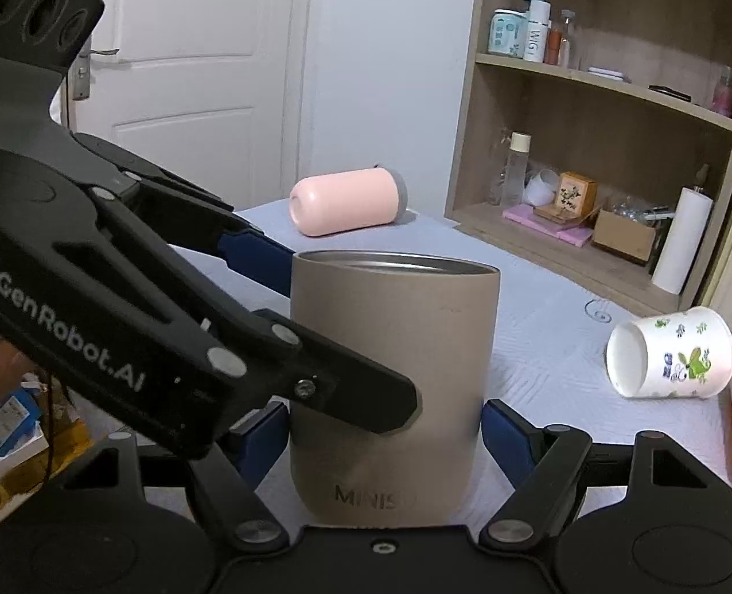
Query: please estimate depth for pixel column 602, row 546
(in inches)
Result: around 1.8 in
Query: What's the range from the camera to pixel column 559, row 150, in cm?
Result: around 86.1 cm
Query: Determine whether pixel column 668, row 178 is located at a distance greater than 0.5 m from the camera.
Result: yes
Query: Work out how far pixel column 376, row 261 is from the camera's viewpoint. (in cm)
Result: around 13.6 cm
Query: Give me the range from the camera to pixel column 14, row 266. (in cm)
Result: around 5.1 cm
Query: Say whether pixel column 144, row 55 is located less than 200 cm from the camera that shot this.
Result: yes
